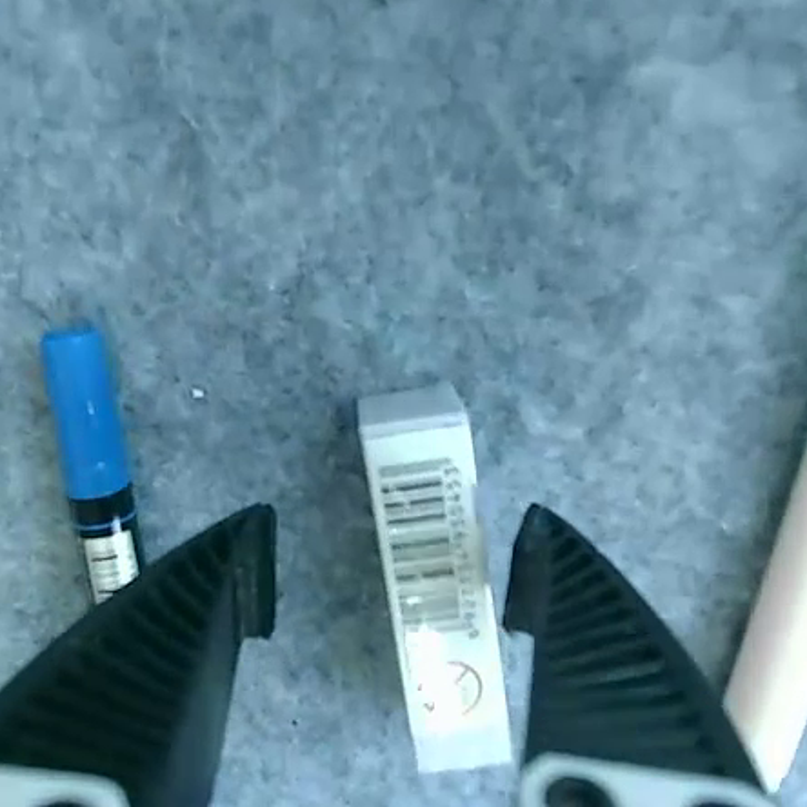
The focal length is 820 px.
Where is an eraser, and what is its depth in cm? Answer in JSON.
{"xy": [435, 589], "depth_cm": 12.3}
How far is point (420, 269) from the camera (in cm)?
12.6
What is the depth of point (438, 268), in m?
0.126
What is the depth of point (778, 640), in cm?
13.3
